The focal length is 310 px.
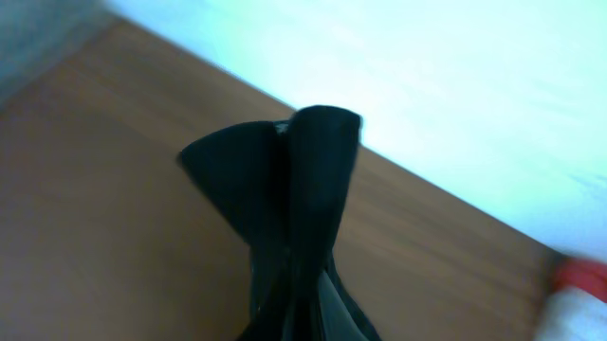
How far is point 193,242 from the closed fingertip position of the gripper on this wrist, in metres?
0.28

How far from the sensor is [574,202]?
40.8cm

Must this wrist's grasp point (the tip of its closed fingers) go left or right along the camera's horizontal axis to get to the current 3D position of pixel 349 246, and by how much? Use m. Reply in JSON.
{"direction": "right", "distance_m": 0.062}

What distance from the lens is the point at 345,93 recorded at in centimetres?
41.1

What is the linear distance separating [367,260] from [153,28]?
1.464ft

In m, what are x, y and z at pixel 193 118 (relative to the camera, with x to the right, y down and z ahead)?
(-0.142, -0.067, 0.409)

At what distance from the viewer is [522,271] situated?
456mm

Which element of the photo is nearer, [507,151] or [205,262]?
[205,262]

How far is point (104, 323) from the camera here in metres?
0.28

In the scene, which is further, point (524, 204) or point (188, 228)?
point (524, 204)

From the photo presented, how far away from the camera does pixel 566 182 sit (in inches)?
15.23

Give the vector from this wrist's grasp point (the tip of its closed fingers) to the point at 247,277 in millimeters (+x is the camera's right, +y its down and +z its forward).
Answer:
(-59, 84, 244)

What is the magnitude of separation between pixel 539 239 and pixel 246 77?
531 millimetres

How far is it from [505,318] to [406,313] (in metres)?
0.15

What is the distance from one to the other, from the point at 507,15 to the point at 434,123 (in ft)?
0.48

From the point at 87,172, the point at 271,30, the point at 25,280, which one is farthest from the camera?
the point at 271,30

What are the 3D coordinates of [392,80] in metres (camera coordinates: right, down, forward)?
(0.110, -0.108, 0.370)

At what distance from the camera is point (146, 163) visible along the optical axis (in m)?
0.36

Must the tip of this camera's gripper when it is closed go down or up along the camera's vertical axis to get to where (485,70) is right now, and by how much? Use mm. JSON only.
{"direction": "up", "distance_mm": 139}

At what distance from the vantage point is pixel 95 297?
0.29 m

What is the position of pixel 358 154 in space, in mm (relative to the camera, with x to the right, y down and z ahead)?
(88, -22, 464)

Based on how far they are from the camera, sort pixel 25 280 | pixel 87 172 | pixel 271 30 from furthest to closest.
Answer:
pixel 271 30 → pixel 87 172 → pixel 25 280

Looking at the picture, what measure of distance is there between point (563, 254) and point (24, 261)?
722 mm

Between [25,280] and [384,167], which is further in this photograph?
[384,167]

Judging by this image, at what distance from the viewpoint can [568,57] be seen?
0.28 m

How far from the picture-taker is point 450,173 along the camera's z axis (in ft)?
1.49

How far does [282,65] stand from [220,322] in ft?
1.04
